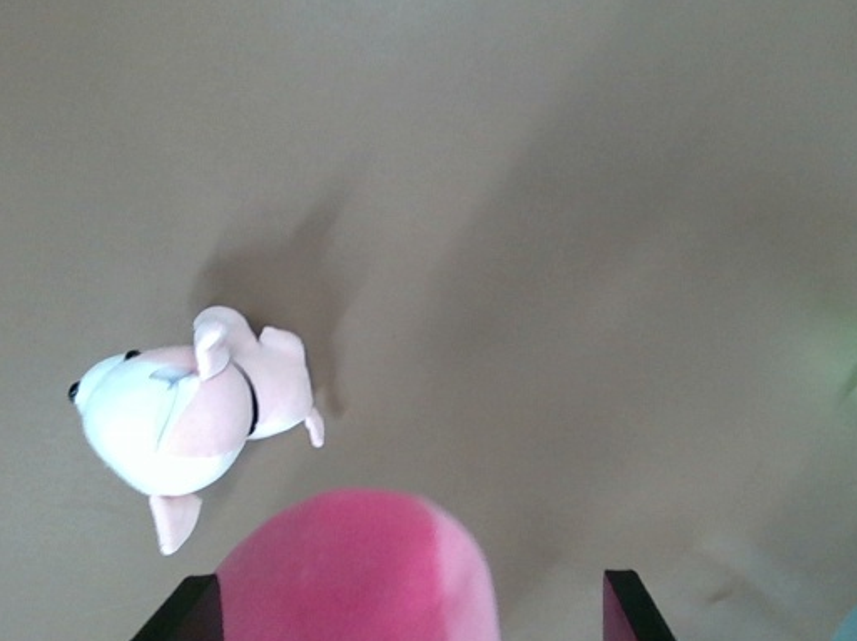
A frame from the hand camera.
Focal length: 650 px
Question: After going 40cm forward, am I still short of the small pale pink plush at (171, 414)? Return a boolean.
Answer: False

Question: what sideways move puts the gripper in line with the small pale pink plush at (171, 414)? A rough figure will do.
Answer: Left: 0.17m.

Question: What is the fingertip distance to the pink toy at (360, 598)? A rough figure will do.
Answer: 0.08m.

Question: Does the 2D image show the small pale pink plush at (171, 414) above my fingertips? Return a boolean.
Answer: True.

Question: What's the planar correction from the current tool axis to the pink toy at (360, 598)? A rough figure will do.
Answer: Left: 0.02m, down: 0.04m.

